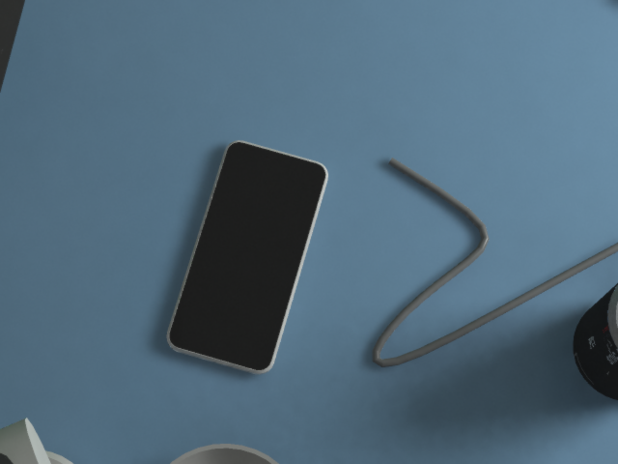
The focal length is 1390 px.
whats closer to the camera the point at (11, 438) or the point at (550, 77)
Format: JSON
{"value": "point at (11, 438)"}
From where this photo was taken, how far away is the phone located at (247, 257) in centimeters? Roughly is fine. Format: JSON
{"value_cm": 98}
From this vantage point, how far off is the point at (52, 393) in centimeters? Roughly is fine. Format: JSON
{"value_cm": 95}
Camera distance of the point at (200, 234) in centimeters? Roughly is fine. Format: JSON
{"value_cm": 98}
How much distance separates the camera from the point at (547, 252) in centimeters? Roughly is fine. Format: JSON
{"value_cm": 99}
